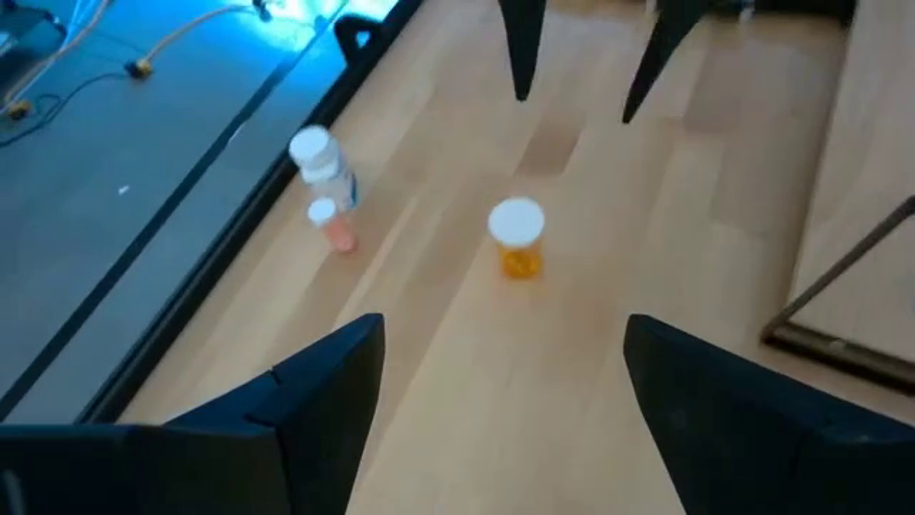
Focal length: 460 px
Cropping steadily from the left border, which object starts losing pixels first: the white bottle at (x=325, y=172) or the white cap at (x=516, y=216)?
the white bottle
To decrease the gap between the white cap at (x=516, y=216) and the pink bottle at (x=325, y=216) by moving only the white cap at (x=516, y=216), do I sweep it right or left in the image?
left
